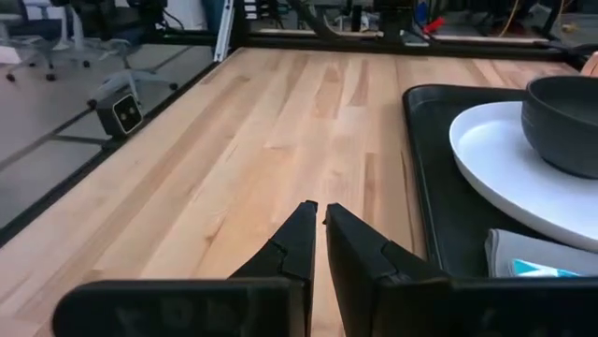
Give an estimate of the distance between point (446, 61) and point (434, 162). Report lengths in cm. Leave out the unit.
40.1

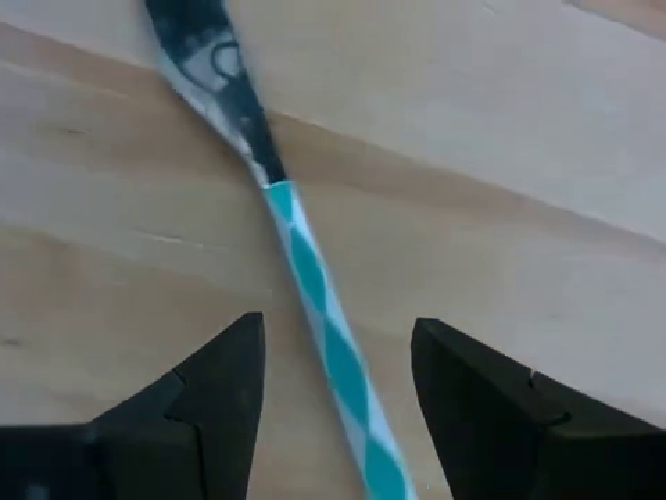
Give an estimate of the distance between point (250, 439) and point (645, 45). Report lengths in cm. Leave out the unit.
13.2

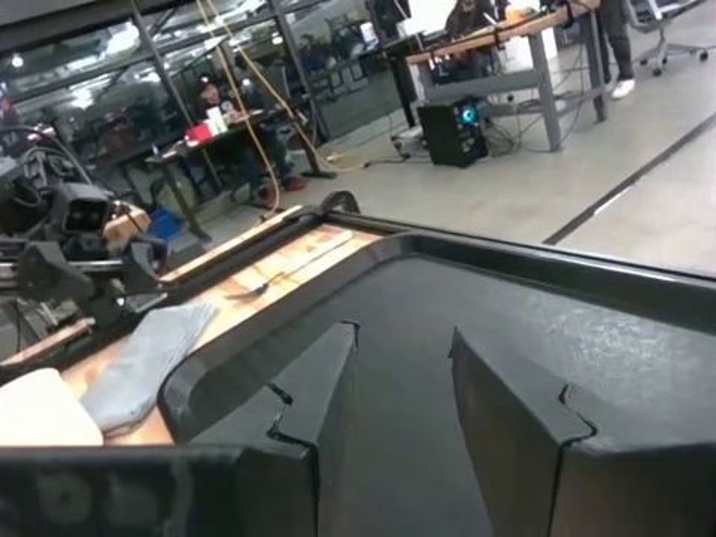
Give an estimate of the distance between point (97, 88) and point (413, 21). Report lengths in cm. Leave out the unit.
286.5

